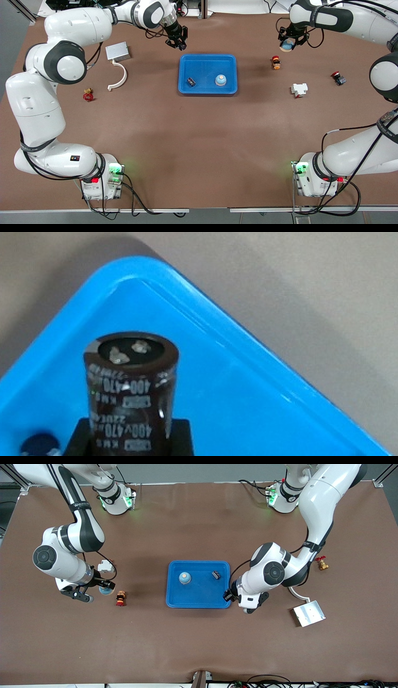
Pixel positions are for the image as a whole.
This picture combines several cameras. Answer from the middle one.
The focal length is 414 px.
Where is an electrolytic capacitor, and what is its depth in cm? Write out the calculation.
Location: (130, 409)
Edges: (91, 431), (170, 431)
Apparent size = 170 - 91 = 79 px
Physical size: about 2.5 cm
Depth = focal length * physical size / apparent size = 414 * 2.5 / 79 = 13.1 cm
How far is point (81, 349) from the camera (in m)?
0.30
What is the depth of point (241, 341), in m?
0.28
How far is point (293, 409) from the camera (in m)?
0.35
